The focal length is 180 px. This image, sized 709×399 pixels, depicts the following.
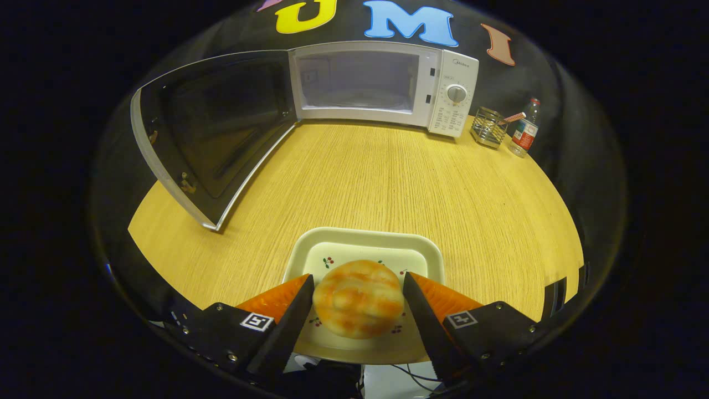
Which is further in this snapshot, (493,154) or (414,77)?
(493,154)

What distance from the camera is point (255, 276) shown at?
7.02 inches

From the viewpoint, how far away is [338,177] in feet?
0.922

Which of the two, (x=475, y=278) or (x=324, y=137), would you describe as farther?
(x=324, y=137)

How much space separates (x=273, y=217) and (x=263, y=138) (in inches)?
7.05

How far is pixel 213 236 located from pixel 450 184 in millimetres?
392

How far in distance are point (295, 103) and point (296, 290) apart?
1.318ft

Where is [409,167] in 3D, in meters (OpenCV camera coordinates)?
(0.087, -0.077, 0.298)

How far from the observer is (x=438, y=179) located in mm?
281

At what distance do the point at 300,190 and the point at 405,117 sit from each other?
269mm

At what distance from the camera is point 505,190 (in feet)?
0.872

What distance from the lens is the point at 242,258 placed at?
192mm

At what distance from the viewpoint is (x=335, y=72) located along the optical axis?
10.66 inches

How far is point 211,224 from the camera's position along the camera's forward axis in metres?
0.187

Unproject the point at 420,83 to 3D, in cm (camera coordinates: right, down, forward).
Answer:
(11.3, -26.2, 24.7)

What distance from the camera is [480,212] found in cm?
23.6

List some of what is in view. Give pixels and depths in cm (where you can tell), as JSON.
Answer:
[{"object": "table", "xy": [421, 183], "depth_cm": 27.4}, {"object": "microwave", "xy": [382, 83], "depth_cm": 28.9}, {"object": "open door", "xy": [210, 133]}]

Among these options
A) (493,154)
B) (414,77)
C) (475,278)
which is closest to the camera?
(475,278)
